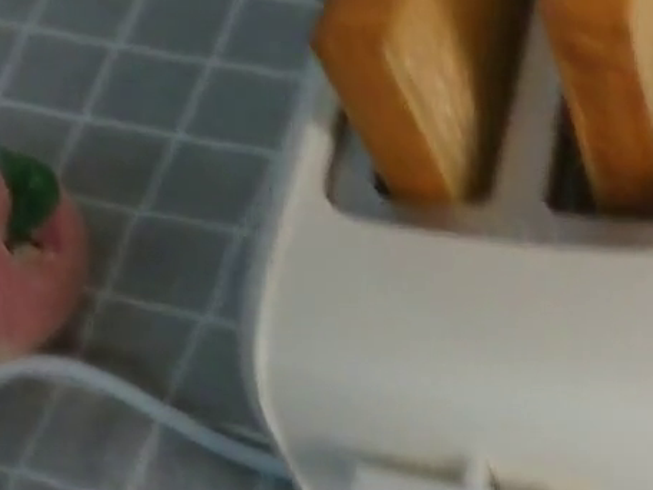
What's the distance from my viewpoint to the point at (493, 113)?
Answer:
about 318 millimetres
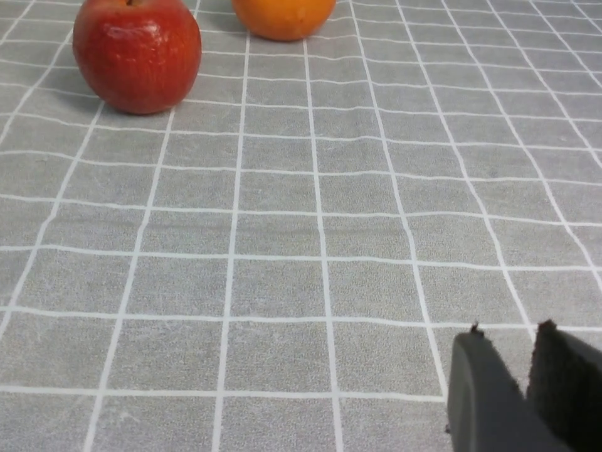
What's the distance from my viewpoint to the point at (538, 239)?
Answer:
about 322 millimetres
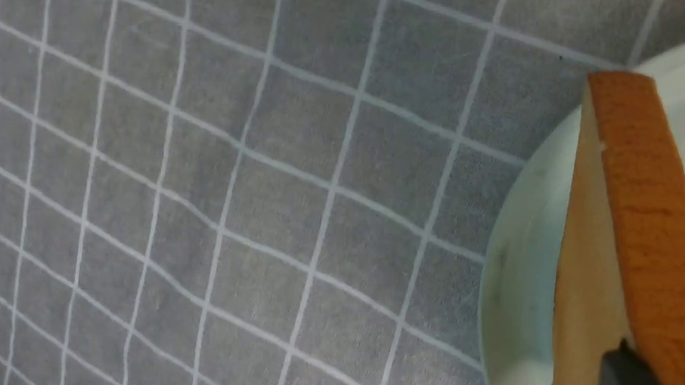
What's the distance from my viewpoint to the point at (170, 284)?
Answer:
about 352 millimetres
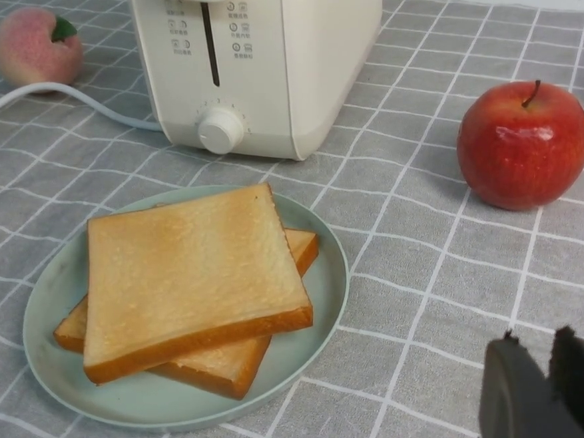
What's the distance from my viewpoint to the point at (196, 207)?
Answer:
about 377 millimetres
